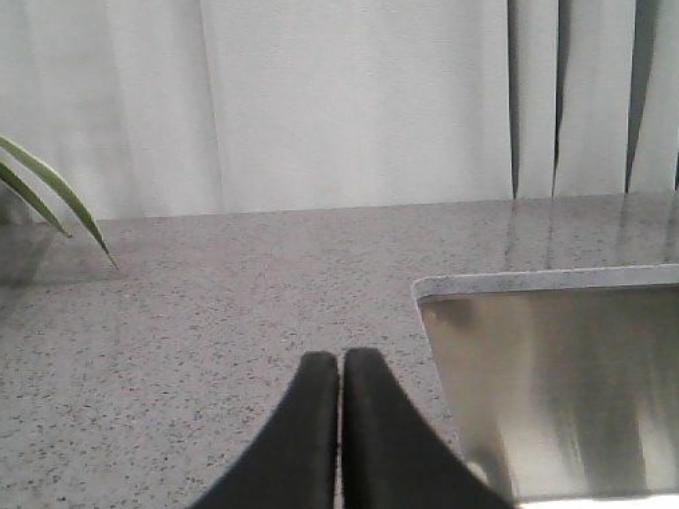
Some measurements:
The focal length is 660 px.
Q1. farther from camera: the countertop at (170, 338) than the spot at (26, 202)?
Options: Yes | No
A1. No

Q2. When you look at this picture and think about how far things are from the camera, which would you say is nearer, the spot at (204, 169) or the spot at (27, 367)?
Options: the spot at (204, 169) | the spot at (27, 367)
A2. the spot at (27, 367)

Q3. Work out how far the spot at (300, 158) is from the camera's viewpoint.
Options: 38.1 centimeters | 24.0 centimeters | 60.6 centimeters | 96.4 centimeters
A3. 60.6 centimeters

